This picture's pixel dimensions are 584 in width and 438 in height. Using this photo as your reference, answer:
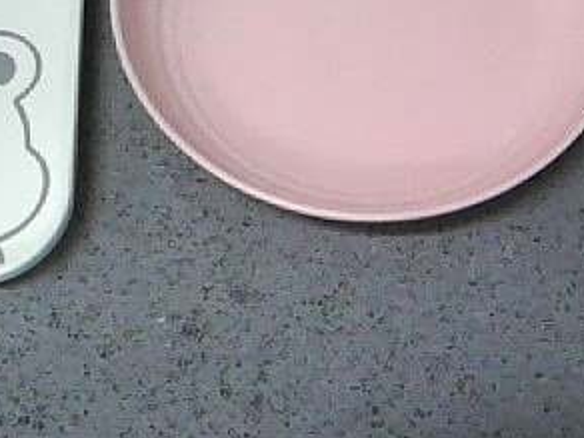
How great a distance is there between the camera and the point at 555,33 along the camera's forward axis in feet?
1.291

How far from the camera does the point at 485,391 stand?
0.346m

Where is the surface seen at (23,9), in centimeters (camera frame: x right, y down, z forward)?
(-10.7, -8.4, 42.0)

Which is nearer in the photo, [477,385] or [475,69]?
[477,385]

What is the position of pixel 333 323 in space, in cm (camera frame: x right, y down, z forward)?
(1.5, 3.8, 36.0)

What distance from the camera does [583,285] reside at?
1.185 feet

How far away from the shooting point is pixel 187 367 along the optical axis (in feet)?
1.169

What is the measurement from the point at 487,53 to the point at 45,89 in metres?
0.174

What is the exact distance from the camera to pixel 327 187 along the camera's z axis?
36.9 cm

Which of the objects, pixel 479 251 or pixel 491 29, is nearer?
pixel 479 251

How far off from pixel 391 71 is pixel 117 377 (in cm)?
15.8

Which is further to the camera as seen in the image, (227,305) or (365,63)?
(365,63)

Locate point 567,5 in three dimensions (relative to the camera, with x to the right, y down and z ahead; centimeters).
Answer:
(11.0, -8.5, 39.6)

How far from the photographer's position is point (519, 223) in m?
0.373

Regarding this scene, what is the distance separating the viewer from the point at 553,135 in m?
0.366

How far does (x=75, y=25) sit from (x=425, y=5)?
14.0 cm

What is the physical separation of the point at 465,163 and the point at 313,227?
6.2cm

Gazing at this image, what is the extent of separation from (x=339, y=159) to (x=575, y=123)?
0.089m

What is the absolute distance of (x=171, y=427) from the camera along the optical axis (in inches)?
13.68

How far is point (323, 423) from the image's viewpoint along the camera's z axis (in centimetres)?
34.5

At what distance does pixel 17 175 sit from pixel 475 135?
17.4 cm
